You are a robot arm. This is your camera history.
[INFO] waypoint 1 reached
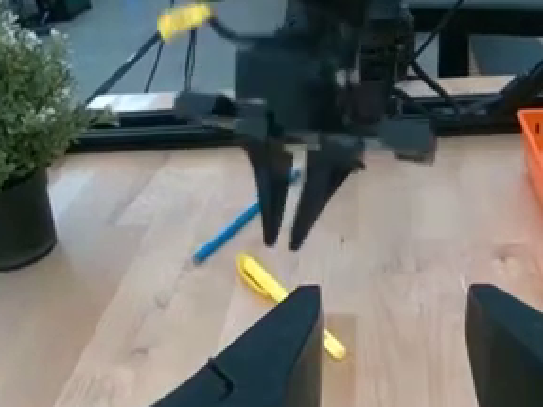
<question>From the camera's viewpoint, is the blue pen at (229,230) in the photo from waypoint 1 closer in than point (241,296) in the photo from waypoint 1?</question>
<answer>no</answer>
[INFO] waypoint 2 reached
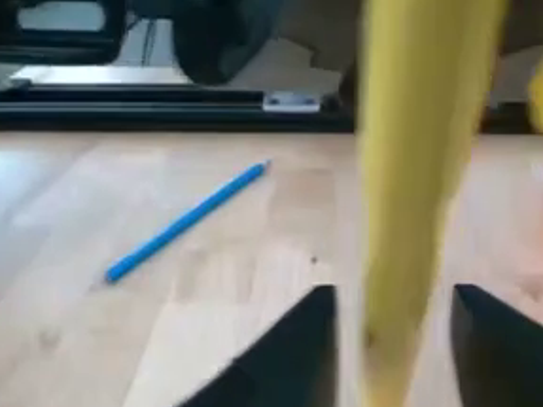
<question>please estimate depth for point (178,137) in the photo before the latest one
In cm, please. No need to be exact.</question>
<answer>71 centimetres</answer>
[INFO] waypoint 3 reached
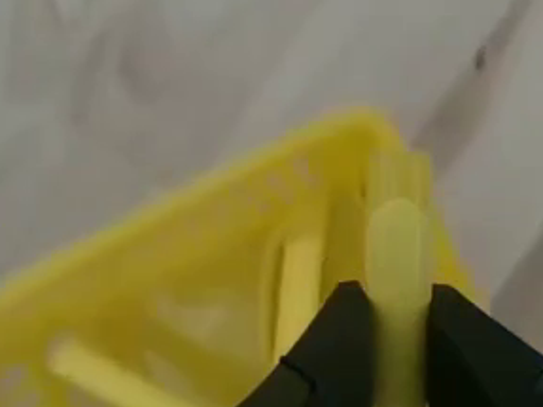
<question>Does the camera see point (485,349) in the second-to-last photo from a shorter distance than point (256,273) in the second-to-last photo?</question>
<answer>yes</answer>
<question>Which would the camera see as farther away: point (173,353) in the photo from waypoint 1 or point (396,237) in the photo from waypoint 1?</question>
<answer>point (396,237) in the photo from waypoint 1</answer>
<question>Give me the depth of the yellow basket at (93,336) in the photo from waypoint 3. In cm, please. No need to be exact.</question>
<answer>17 centimetres</answer>
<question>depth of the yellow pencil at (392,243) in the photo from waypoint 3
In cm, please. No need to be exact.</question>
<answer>9 centimetres</answer>
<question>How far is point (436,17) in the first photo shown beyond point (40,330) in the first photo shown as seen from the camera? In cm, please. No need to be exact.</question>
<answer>44 centimetres</answer>
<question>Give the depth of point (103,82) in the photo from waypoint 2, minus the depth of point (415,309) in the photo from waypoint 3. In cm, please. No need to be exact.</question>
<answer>55 centimetres</answer>
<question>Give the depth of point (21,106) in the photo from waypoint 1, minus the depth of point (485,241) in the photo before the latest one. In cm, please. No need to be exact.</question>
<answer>7 centimetres</answer>
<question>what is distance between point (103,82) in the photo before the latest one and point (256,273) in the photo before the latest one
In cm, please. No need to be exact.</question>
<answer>35 centimetres</answer>
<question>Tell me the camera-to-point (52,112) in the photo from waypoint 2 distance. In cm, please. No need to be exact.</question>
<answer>57 centimetres</answer>
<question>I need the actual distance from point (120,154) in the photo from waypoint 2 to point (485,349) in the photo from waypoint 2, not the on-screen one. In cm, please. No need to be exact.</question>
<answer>47 centimetres</answer>
